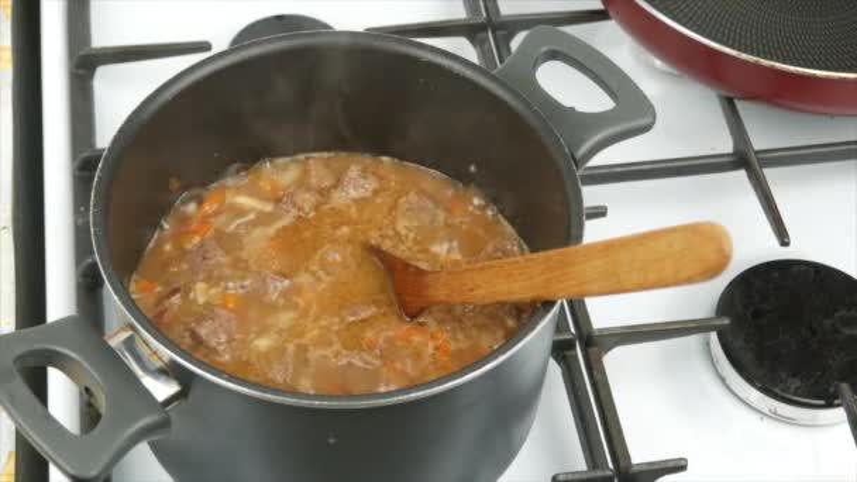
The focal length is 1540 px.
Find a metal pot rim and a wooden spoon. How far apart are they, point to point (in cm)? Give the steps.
Metal pot rim: at (298, 44), depth: about 79.8 cm
Wooden spoon: at (568, 271), depth: about 70.1 cm
Gap across the image: about 17.5 cm
Depth gap = 79.8 - 70.1 = 9.7 cm
Total distance = sqrt(gap across the image^2 + depth gap^2) = sqrt(17.5^2 + 9.7^2) = 20.0 cm
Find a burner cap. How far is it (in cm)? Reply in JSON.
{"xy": [276, 27], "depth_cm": 92.0}
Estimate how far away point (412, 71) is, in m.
0.815
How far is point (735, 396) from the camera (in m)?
0.820
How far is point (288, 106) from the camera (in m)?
0.848
